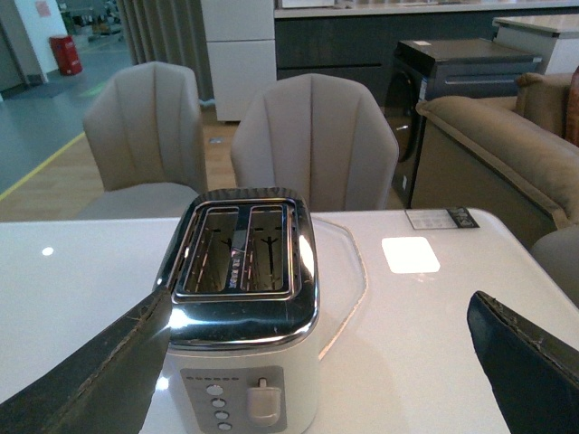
The Euclidean distance from the gripper fingertips to the toaster at (239, 306) is 20.7 centimeters.
